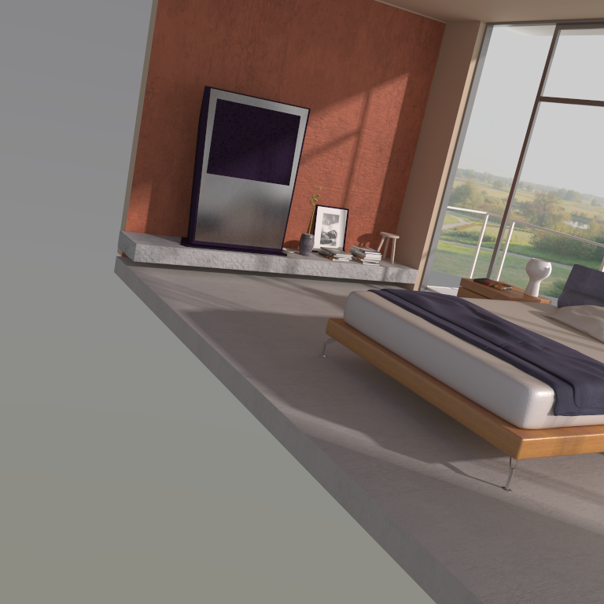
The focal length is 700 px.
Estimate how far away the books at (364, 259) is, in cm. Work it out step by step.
Edge pixels: (352, 257), (379, 263)
True size ≈ 32.9 cm
Apparent size = √((379 - 352)² + (263 - 257)²) = 28 px
Depth = focal length · true size / apparent size = 700 · 32.9 / 28 = 822.5 cm
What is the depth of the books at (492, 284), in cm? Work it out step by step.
Edge pixels: (473, 278), (511, 289)
True size ≈ 38.1 cm
Apparent size = √((511 - 473)² + (289 - 278)²) = 40 px
Depth = focal length · true size / apparent size = 700 · 38.1 / 40 = 666.8 cm
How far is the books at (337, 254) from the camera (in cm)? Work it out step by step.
Edge pixels: (318, 251), (351, 257)
True size ≈ 39.3 cm
Apparent size = √((351 - 318)² + (257 - 251)²) = 34 px
Depth = focal length · true size / apparent size = 700 · 39.3 / 34 = 809.1 cm
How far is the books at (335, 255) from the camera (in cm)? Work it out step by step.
Edge pixels: (318, 253), (351, 258)
True size ≈ 39.0 cm
Apparent size = √((351 - 318)² + (258 - 253)²) = 33 px
Depth = focal length · true size / apparent size = 700 · 39.0 / 33 = 827.3 cm
